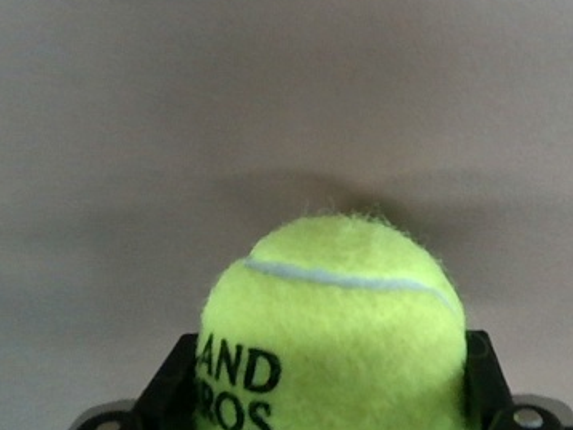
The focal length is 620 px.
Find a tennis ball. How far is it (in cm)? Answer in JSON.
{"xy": [330, 344], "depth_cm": 12.1}
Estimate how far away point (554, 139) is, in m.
0.163
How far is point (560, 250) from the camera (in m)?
0.175
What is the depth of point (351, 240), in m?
0.138
